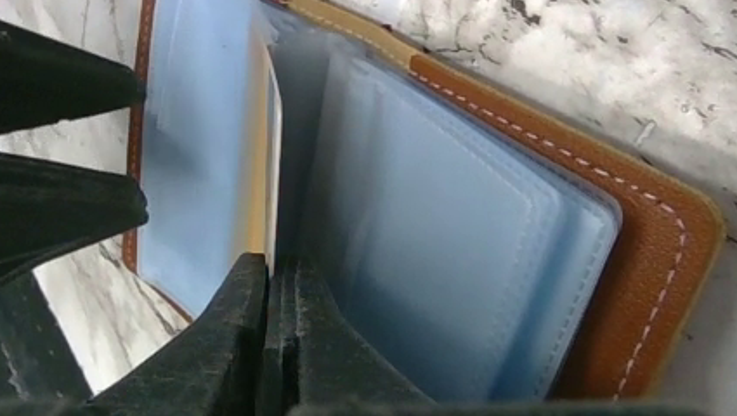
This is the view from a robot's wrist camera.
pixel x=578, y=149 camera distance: 11.4 centimetres
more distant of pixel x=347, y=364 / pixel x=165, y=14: Pixel x=165, y=14
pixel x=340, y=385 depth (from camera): 8.3 centimetres
